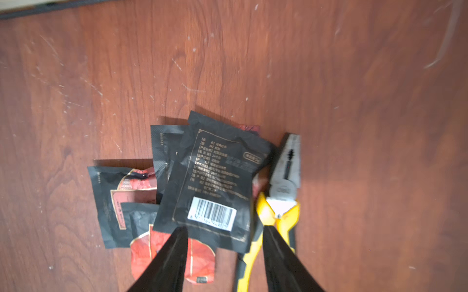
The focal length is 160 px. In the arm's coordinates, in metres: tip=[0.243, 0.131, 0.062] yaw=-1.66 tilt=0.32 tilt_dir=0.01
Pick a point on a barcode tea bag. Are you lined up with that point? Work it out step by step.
Barcode tea bag: pixel (223, 154)
Where the gripper would land: (229, 208)
Error right in the picture ≈ -0.005 m
Error up in the picture ≈ 0.038 m
Picture right, in the arm's axes = (cos(yaw), sin(yaw)) = (cos(-1.66), sin(-1.66)) = (-0.089, -0.996)
Picture up, in the arm's axes = (-sin(yaw), cos(yaw)) = (0.996, -0.089)
Move = error right · picture right + error up · picture up = -0.005 · (-0.089, -0.996) + 0.038 · (0.996, -0.089) = (0.038, 0.002) m
Goal = tip + move = (0.243, 0.131) + (0.038, 0.002) = (0.281, 0.133) m
Distance to move = √(0.038² + 0.002²) = 0.038 m
Lined up (within 0.02 m)? 0.038 ≥ 0.02, so no
